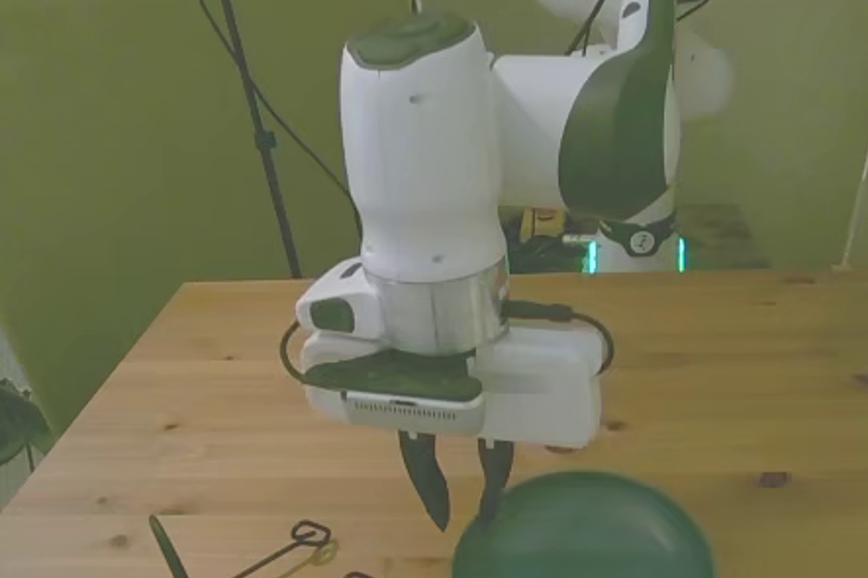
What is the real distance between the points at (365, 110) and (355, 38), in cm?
3.7
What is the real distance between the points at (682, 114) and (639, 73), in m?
0.041
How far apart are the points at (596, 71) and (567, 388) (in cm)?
18.4
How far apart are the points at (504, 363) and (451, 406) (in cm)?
5.2
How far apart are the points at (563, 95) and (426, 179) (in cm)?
10.2
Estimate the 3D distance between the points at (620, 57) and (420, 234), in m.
0.155
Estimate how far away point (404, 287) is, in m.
0.419
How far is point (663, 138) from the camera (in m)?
0.430
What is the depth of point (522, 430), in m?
0.478
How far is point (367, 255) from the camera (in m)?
0.427
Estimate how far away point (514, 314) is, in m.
0.454
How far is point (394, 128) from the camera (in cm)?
37.6
